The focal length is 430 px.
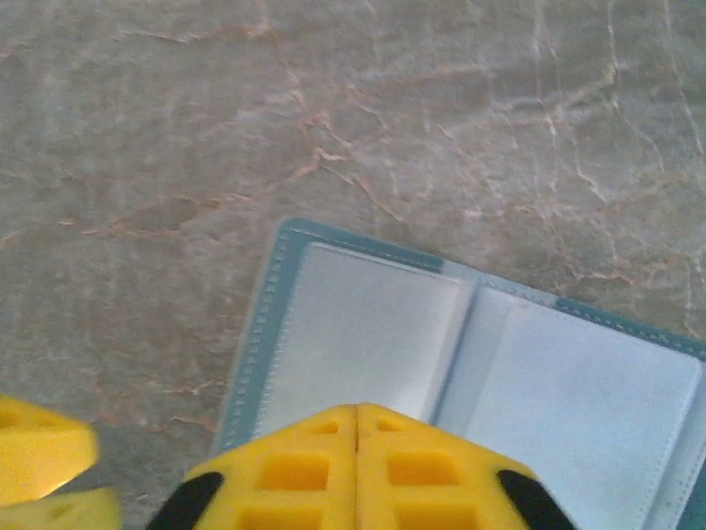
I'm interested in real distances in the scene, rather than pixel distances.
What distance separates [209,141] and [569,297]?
0.542ft

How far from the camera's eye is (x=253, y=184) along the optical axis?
0.621ft

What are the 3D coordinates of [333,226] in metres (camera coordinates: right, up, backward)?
(-0.009, 0.014, -0.173)

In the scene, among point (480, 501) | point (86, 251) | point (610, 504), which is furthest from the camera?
point (86, 251)

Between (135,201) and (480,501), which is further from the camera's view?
(135,201)

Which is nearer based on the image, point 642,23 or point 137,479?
point 642,23

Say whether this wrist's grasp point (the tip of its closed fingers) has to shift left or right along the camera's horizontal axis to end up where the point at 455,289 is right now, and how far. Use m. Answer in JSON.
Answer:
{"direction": "right", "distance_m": 0.034}

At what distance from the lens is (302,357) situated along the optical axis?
173 mm

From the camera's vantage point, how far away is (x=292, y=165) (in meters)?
0.181

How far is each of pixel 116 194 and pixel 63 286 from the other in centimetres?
6.6

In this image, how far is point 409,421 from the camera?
0.081 meters

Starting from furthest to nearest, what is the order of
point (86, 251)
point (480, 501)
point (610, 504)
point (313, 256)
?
point (86, 251)
point (313, 256)
point (610, 504)
point (480, 501)

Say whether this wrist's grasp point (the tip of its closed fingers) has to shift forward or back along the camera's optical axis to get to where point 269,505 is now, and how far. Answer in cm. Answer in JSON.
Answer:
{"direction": "back", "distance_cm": 3.5}

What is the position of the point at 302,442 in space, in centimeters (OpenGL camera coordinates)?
(-0.9, -3.1, -7.3)

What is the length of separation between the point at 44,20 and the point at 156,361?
8.49 inches

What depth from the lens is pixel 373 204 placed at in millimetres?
166

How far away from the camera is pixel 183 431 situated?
20.4 centimetres

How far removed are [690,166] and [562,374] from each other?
0.237 ft

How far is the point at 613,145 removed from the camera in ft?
0.436

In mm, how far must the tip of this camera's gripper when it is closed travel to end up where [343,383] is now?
73

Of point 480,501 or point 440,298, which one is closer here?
point 480,501

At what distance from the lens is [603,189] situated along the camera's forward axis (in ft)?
0.439

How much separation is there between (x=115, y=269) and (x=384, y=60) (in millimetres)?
172

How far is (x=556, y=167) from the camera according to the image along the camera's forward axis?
0.458 ft

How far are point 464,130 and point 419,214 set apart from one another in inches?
1.31

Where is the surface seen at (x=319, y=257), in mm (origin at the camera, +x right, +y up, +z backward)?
(-15, 1, -172)

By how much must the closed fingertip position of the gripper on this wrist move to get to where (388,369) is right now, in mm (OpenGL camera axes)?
(11, -4, -65)
